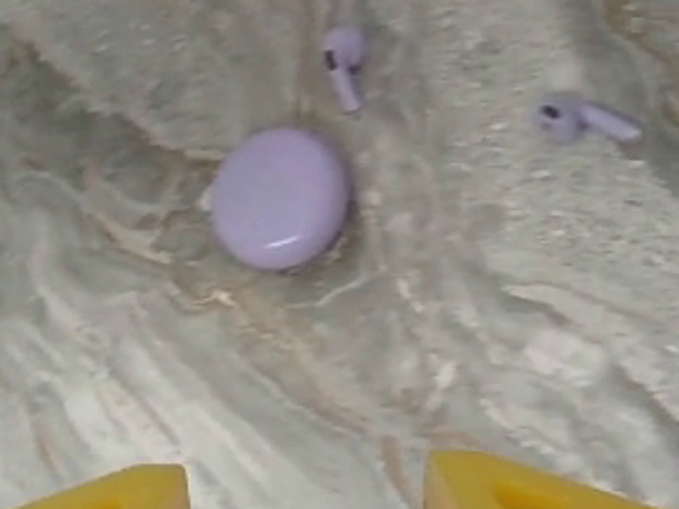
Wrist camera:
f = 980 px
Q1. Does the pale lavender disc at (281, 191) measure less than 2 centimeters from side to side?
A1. No.

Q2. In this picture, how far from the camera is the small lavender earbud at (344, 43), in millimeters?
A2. 355 millimeters from the camera.

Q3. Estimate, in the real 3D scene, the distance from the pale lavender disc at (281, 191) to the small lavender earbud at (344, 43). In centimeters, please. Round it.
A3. It's about 6 centimeters.

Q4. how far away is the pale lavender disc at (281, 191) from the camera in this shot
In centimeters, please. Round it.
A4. The camera is 33 centimeters from the pale lavender disc at (281, 191).

